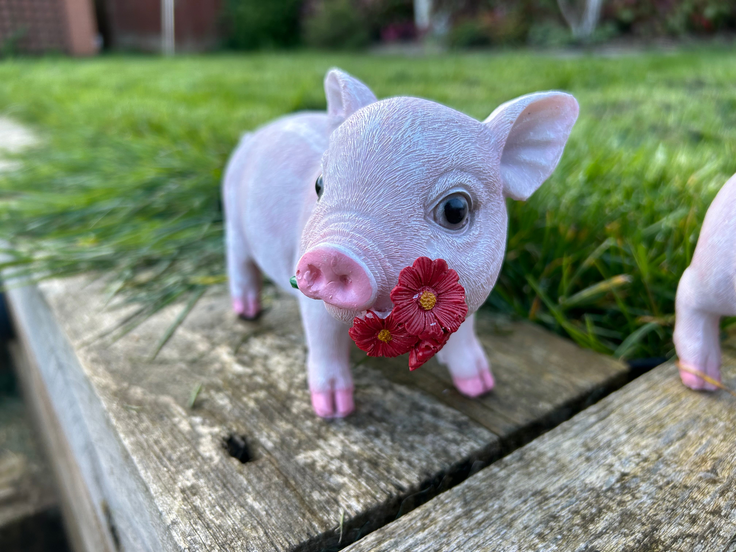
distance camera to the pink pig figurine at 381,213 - 30.9 cm
